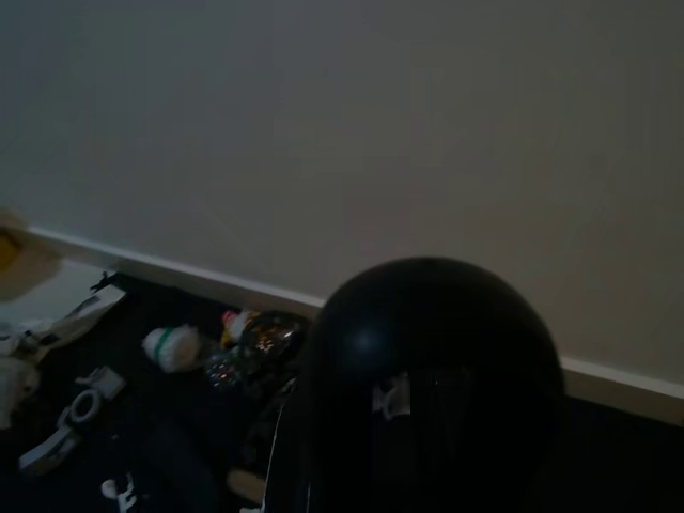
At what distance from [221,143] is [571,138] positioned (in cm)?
36.2

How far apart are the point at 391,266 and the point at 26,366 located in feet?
2.931

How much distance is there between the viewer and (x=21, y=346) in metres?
0.753

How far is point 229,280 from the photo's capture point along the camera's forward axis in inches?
29.63

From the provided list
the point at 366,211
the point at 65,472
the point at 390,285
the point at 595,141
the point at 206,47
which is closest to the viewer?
the point at 390,285

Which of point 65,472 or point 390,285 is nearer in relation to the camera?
point 390,285

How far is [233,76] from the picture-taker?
0.426 m

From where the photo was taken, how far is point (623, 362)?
0.535 meters

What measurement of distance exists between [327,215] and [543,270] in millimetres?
252

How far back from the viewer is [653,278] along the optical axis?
1.389ft

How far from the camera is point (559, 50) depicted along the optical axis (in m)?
0.305

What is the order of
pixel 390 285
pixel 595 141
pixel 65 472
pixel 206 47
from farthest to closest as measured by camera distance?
pixel 65 472 > pixel 206 47 > pixel 595 141 > pixel 390 285

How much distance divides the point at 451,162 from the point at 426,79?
8.5 cm

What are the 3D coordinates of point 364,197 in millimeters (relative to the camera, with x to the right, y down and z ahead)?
(27, -60, 485)

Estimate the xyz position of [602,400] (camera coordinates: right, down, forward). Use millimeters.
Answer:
(360, 204, 592)

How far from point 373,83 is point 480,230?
0.621 ft

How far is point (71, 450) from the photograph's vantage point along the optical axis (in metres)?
0.666

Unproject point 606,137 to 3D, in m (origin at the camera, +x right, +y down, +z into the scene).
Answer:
(0.209, -0.089, 0.338)

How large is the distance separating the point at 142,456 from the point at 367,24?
64.9 cm

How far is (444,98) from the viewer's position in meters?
0.364

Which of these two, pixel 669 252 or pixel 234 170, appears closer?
pixel 669 252

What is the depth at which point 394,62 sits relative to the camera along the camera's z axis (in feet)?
1.168

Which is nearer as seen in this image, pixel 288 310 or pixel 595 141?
pixel 595 141
